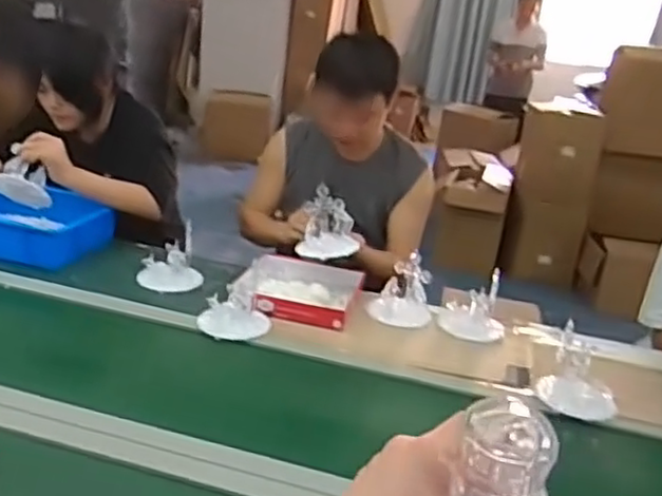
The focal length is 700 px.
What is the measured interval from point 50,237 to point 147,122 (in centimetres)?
39.1

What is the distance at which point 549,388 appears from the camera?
1209 millimetres

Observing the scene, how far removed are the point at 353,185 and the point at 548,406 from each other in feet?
2.555

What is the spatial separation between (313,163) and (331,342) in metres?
0.599

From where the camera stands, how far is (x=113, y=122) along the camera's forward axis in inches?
68.71

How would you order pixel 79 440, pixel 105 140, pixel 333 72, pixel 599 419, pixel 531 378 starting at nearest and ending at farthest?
1. pixel 79 440
2. pixel 599 419
3. pixel 531 378
4. pixel 333 72
5. pixel 105 140

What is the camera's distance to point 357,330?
4.573ft

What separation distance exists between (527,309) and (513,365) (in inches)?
37.70

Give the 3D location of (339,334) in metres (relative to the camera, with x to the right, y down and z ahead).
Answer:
(0.016, 0.168, 1.375)

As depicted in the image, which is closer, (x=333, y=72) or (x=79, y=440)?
(x=79, y=440)

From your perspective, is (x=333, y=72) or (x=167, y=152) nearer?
(x=333, y=72)

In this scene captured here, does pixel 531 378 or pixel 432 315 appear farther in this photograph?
pixel 432 315

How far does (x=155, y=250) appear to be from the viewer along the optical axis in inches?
58.34

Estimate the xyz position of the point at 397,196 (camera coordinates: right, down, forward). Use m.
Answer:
(0.166, -0.128, 1.767)

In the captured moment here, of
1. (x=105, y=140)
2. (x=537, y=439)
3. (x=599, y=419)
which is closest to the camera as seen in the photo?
(x=537, y=439)

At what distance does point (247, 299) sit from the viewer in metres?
1.286

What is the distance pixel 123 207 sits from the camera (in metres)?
1.602

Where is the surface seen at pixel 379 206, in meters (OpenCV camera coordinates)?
(0.122, -0.105, 1.779)

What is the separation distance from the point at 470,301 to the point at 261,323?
1.379ft

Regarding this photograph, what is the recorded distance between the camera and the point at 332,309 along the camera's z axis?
1363mm

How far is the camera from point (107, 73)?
169.4 cm

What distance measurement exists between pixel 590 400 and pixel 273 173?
96.8 cm

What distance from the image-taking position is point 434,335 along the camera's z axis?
1.397 metres
